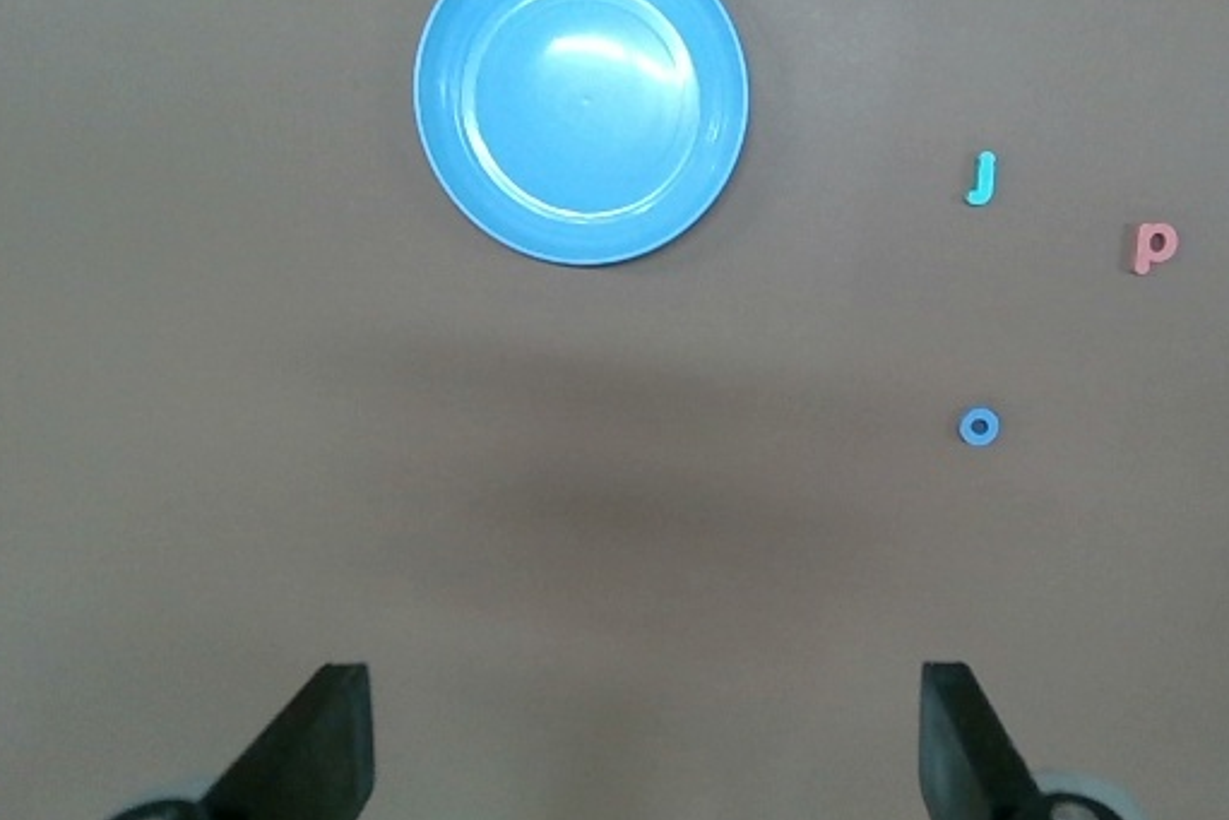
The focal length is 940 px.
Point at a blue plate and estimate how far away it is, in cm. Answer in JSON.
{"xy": [580, 56], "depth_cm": 56.4}
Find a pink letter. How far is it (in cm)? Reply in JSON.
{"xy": [1158, 246], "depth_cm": 58.9}
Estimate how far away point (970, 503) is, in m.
0.62
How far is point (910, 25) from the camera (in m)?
0.57
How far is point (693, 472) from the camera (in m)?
0.61
